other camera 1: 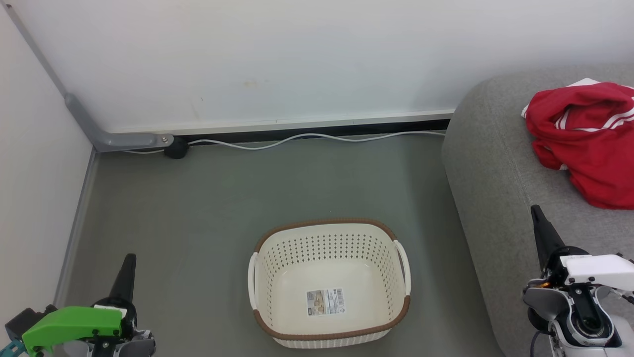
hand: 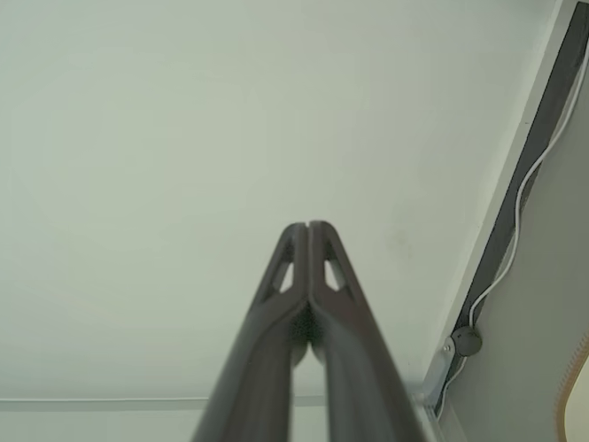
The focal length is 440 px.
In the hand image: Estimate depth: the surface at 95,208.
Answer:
The surface at 95,208 lies at roughly 0.662 m from the camera.
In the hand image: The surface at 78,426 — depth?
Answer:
Relative to the camera, the surface at 78,426 sits at a depth of 0.845 m.
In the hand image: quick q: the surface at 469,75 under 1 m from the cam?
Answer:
yes
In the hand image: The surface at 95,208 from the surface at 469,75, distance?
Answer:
A string stretched from the surface at 95,208 to the surface at 469,75 would measure 0.583 m.
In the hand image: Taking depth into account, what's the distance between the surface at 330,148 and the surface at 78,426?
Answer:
The distance of the surface at 330,148 from the surface at 78,426 is about 0.711 m.
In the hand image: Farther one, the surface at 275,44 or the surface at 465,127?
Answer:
Comparing how far the surface at 275,44 and the surface at 465,127 are from the camera, the farther is the surface at 465,127.
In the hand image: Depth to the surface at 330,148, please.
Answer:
The range from the camera to the surface at 330,148 is 0.650 m.
